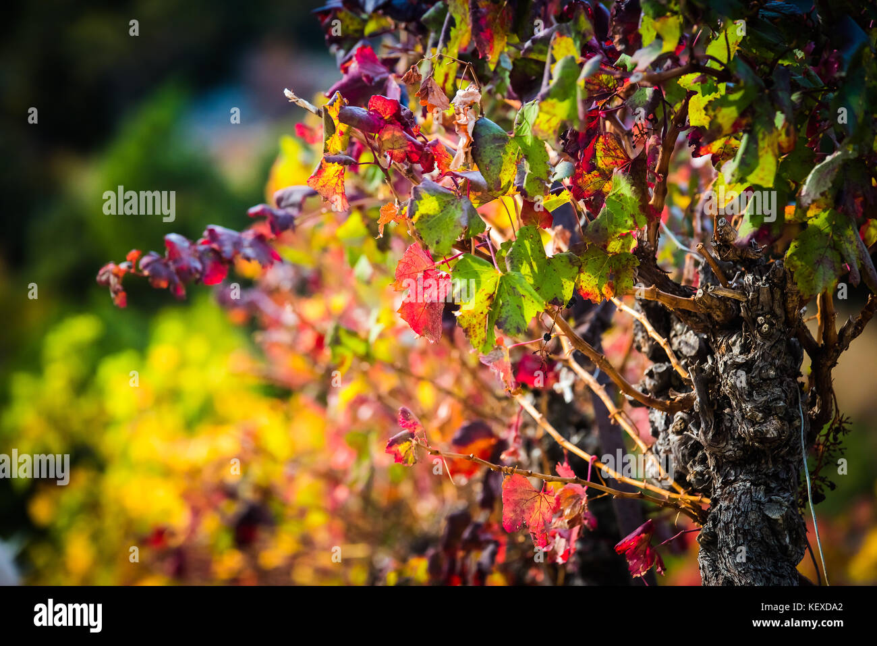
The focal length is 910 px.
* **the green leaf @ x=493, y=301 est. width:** 9 centimetres.
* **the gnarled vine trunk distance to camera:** 97 centimetres.
